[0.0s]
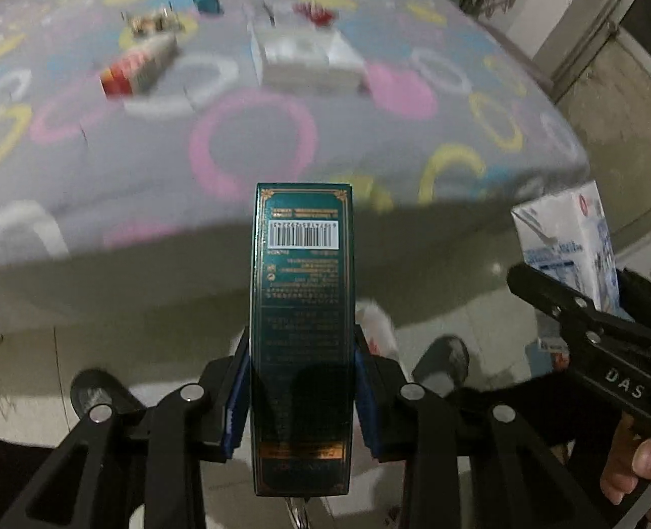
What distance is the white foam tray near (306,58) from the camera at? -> 9.5 in
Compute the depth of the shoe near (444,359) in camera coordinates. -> 23.8 in
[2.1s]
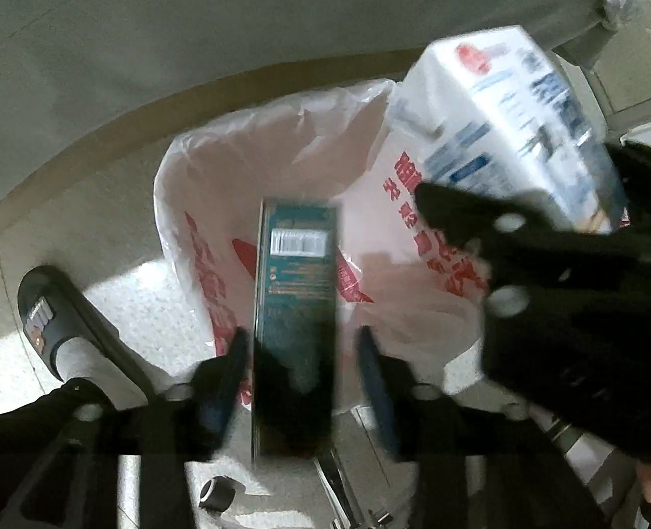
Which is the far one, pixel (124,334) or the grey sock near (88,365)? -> Pixel (124,334)
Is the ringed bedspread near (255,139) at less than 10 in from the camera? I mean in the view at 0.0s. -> Yep
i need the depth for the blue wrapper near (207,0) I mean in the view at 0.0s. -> 10.9 in
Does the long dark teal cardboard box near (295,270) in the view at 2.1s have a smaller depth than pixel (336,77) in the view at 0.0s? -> Yep
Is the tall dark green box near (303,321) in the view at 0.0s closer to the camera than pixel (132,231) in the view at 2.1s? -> Yep
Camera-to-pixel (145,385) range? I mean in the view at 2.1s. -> 14.5 in
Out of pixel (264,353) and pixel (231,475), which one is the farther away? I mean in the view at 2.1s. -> Pixel (231,475)
